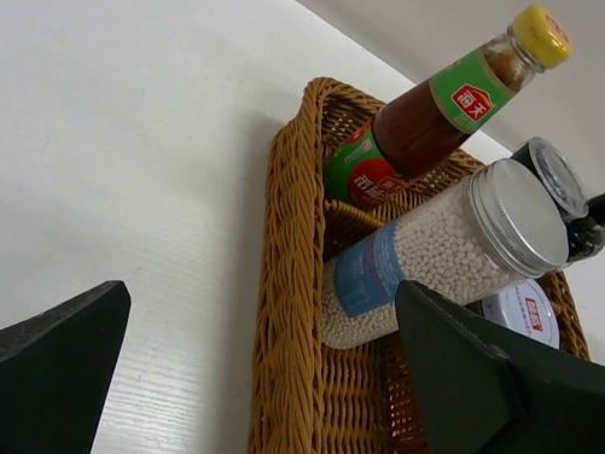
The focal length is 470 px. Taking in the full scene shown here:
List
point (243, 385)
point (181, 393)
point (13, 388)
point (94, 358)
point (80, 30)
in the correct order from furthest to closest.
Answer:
1. point (80, 30)
2. point (243, 385)
3. point (181, 393)
4. point (94, 358)
5. point (13, 388)

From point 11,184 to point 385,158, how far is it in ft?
0.715

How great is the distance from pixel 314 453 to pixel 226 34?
34.9 cm

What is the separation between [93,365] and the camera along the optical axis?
11.8 cm

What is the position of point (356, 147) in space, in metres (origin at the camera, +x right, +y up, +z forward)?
(0.035, 0.052, 0.313)

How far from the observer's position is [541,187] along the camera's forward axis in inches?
9.72

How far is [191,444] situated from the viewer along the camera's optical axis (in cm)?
23.7

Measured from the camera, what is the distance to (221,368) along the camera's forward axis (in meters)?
0.267

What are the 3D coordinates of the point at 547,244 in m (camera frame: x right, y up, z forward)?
(0.112, -0.008, 0.221)

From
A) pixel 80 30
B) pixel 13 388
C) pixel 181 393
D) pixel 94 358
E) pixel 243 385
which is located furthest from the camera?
pixel 80 30

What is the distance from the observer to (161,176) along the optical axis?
304mm

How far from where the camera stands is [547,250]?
21.9 centimetres

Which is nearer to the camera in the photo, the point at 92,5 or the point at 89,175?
the point at 89,175

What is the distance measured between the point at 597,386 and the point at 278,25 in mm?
469

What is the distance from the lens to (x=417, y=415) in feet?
0.952

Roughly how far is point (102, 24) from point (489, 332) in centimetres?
34.3

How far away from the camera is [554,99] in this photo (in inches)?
25.43

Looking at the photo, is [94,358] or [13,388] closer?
[13,388]

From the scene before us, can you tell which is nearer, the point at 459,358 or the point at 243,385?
the point at 459,358

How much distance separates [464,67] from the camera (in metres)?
0.267

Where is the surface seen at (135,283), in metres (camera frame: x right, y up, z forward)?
(-0.094, -0.032, 0.260)

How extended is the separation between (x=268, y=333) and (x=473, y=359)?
196mm

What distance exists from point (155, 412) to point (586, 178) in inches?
30.06
